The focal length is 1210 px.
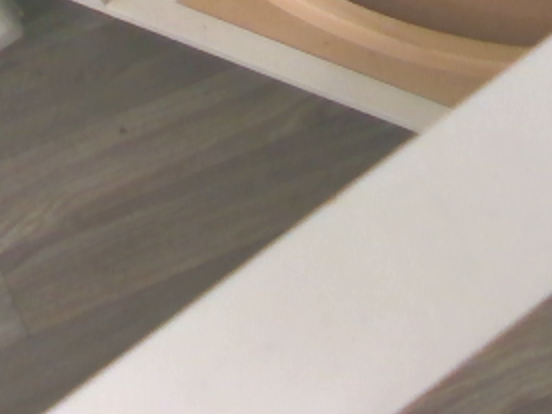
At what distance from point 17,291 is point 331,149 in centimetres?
25.5

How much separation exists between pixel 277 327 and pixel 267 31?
0.72 metres

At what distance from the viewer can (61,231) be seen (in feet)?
3.02

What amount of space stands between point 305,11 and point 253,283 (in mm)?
666

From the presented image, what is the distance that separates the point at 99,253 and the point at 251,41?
20.5 cm

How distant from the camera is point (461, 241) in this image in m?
0.12

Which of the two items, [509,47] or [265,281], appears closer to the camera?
[265,281]

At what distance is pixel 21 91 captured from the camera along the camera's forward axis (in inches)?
36.52

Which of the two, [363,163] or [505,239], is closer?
[505,239]

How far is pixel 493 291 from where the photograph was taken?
0.382ft

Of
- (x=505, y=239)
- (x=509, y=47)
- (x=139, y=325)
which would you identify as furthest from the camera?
(x=139, y=325)

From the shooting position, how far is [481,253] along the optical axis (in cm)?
11.7

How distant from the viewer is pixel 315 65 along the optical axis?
83.2 centimetres

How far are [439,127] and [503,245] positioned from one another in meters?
0.01

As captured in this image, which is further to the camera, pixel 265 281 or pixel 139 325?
pixel 139 325

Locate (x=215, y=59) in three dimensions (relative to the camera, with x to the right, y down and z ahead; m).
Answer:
(-0.046, -0.112, 0.926)

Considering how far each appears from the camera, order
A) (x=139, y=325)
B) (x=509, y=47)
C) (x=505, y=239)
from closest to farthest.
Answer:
(x=505, y=239)
(x=509, y=47)
(x=139, y=325)

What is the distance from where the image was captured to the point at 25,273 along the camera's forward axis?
919mm

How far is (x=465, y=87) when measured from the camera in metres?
0.82

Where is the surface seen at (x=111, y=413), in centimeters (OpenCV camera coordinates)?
(-1.5, 1.9, 11.6)

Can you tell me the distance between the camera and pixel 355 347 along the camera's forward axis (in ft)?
0.38

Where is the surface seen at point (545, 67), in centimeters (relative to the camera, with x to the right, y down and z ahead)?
(2.6, -1.4, 11.8)

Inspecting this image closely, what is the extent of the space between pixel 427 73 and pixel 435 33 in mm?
58
